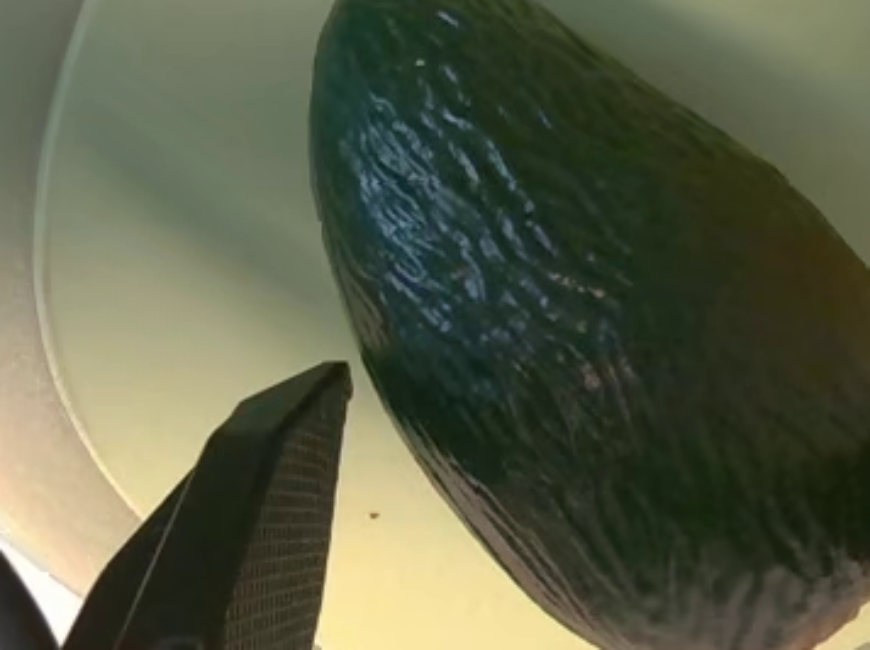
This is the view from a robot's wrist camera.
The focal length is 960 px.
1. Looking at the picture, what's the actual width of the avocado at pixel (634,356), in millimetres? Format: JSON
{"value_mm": 55}
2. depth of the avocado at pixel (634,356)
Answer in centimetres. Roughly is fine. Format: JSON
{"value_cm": 10}
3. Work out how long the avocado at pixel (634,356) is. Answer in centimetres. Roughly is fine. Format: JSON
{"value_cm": 9}
